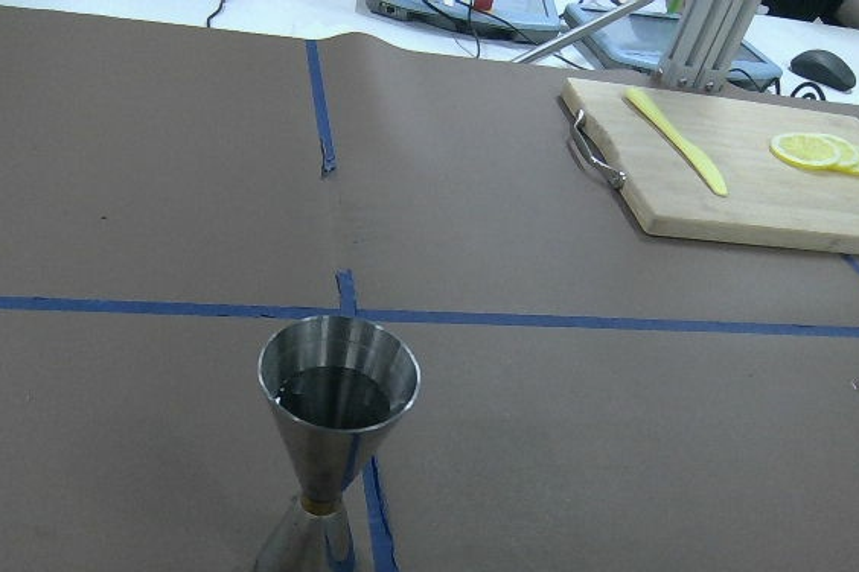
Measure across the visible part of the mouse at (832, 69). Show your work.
Actual size ≈ 10.0 cm
Edges: (796, 56), (854, 78)
Size in the image = √((854 − 796)² + (78 − 56)²) = 62 px
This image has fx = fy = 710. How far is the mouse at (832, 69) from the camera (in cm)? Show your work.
Depth = focal length × actual size / size in the image = 710 × 10.0 / 62 = 114.5 cm
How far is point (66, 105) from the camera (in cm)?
51.7
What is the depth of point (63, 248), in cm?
40.5
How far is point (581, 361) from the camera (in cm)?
40.9
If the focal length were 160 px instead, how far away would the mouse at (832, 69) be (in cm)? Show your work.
Depth = focal length × actual size / size in the image = 160 × 10.0 / 62 = 25.8 cm
